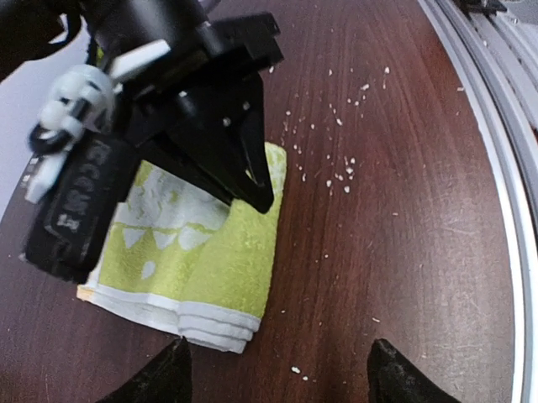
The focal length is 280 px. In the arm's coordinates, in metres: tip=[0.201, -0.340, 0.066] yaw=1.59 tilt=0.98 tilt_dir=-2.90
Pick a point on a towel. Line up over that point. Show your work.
Towel: pixel (183, 269)
Where the gripper would land: (311, 356)
Offset right in the picture ≈ -0.070 m
Offset up in the picture ≈ 0.048 m
Picture right, in the arm's axes = (cos(yaw), sin(yaw)) = (cos(1.59), sin(1.59)) = (-0.019, 1.000)
Picture up, in the arm's axes = (-sin(yaw), cos(yaw)) = (-1.000, -0.019)
Move = offset right × picture right + offset up × picture up = -0.070 × (-0.019, 1.000) + 0.048 × (-1.000, -0.019) = (-0.047, -0.071) m
New position = tip + move = (0.201, -0.340) + (-0.047, -0.071) = (0.154, -0.411) m
Distance to move = √((-0.047)² + (-0.071)²) = 0.085 m
Lined up to begin with (within 0.02 m)? 0.085 ≥ 0.02, so no
